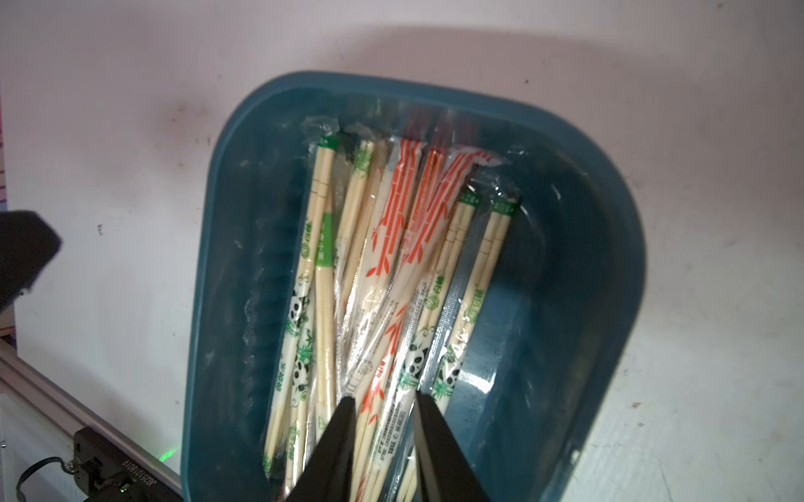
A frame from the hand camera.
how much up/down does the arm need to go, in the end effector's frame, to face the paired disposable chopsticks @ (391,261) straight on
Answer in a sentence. In the wrist view, the vertical jog that puts the tool tip in line with the paired disposable chopsticks @ (391,261) is 0.5in up.
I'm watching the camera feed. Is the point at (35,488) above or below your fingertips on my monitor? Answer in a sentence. In the photo, the point at (35,488) is below the fingertips.
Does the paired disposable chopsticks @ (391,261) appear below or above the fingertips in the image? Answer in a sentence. In the image, the paired disposable chopsticks @ (391,261) is above the fingertips.
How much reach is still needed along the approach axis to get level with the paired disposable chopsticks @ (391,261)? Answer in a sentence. Along the gripper's pointing direction, the paired disposable chopsticks @ (391,261) lie ahead of the fingertips by 2.9in.
